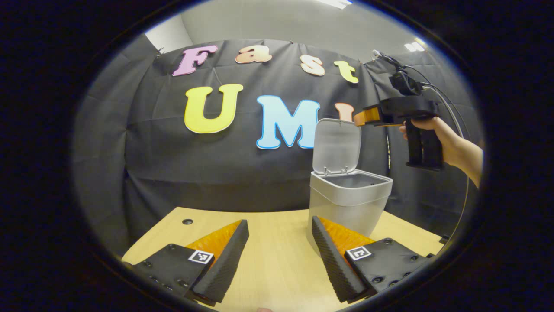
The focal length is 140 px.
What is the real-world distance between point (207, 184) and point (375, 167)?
1189 millimetres

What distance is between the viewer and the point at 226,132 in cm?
68.6

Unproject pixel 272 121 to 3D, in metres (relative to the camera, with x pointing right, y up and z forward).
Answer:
(-0.019, 0.240, 0.719)

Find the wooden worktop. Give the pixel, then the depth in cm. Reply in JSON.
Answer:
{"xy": [277, 255], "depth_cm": 38.2}

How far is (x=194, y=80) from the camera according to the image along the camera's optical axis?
618 millimetres

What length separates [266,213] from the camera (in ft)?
2.41

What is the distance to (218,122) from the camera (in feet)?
2.21

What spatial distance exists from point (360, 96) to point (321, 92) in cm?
38.6

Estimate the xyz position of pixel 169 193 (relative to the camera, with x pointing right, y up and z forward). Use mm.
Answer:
(-666, -225, 652)

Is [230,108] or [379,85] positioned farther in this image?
[379,85]

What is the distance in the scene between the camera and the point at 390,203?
65.4cm

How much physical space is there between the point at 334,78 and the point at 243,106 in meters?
0.71

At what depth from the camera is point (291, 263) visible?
1.108 ft

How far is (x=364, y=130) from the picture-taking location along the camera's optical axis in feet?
2.76

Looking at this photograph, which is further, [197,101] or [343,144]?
[197,101]

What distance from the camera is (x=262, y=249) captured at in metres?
0.42

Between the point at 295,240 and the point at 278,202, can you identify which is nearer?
the point at 295,240

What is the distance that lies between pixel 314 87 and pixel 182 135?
873 mm
